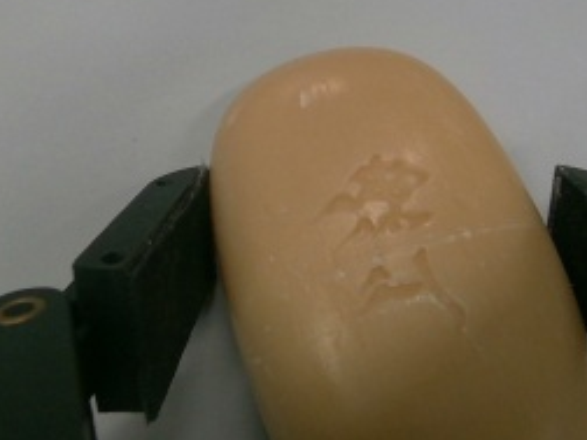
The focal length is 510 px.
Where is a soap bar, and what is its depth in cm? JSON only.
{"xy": [411, 327], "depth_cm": 6.7}
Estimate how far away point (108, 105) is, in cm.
11.9
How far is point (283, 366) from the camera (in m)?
0.068
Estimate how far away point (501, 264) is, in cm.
7.2
